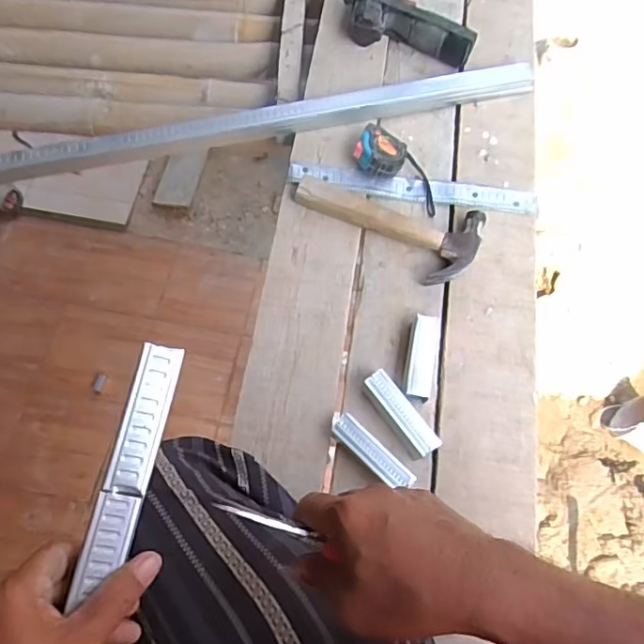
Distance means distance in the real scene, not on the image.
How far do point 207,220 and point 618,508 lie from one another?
2.12 m

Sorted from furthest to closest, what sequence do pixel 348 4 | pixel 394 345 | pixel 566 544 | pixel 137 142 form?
1. pixel 566 544
2. pixel 348 4
3. pixel 137 142
4. pixel 394 345

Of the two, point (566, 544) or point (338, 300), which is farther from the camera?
point (566, 544)

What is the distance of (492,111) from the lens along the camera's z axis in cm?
81.9

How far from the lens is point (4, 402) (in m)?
2.14

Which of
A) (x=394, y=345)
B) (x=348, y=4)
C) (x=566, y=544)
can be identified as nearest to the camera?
(x=394, y=345)

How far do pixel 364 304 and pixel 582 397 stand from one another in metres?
2.15

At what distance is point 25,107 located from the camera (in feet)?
2.98

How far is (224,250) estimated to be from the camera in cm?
247.4

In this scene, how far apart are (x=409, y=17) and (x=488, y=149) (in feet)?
0.79

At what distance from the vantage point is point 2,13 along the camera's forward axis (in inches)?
40.78

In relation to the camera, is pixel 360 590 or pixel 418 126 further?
pixel 418 126

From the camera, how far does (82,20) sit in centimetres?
101.3

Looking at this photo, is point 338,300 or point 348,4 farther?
point 348,4

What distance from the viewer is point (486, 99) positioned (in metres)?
0.82

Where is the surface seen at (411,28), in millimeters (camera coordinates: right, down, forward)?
(137, -449, 833)

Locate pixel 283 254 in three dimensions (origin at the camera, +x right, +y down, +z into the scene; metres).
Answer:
(-0.050, -0.088, 0.715)

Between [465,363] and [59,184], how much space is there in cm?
246.5

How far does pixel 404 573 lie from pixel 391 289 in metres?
0.44

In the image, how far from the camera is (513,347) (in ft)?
2.18

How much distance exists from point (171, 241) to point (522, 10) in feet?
6.07

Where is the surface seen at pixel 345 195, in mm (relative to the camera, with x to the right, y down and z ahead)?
(32, -168, 725)

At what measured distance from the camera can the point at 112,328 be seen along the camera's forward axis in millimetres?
2315
